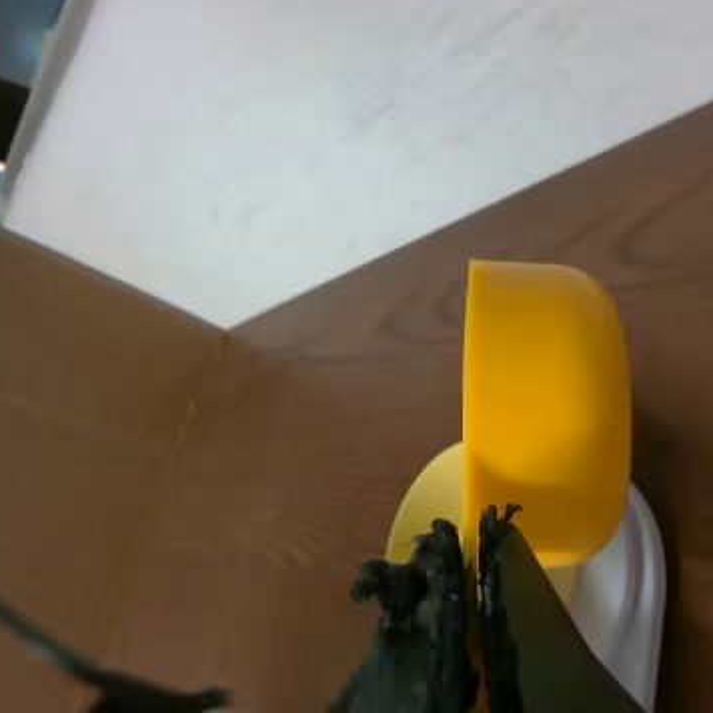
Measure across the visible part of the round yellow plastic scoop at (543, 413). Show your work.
Actual span ≈ 3.0 cm
Edges: (463, 413), (629, 413)
Span in the image = 629 − 463 = 166 px
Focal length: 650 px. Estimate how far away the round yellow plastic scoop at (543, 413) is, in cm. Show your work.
Distance from the camera = focal length × actual span ÷ span in the image = 650 × 3.0 ÷ 166 = 11.7 cm
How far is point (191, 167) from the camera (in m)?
0.680
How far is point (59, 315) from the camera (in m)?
0.942
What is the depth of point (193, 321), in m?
1.065
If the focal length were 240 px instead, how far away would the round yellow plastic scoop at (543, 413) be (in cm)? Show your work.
Distance from the camera = focal length × actual span ÷ span in the image = 240 × 3.0 ÷ 166 = 4.3 cm
